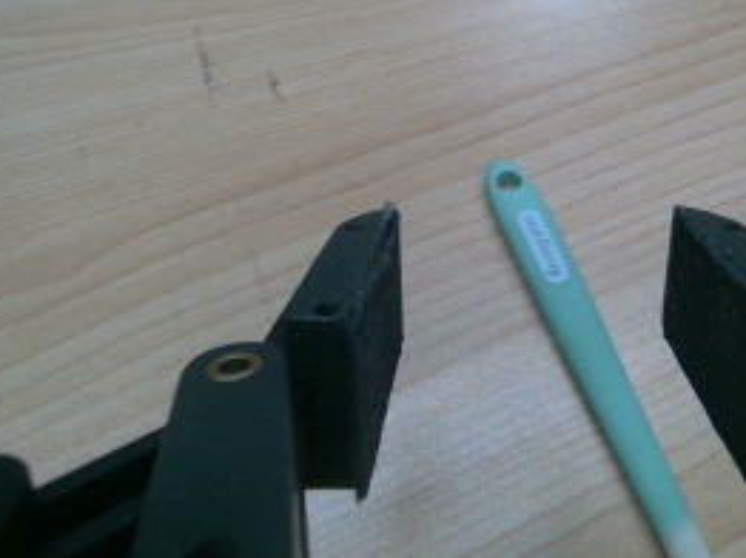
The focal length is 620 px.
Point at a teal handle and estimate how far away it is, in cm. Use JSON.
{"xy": [525, 220], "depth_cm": 17.5}
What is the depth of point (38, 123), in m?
0.197
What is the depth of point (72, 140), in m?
0.194
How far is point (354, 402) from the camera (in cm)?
7.5
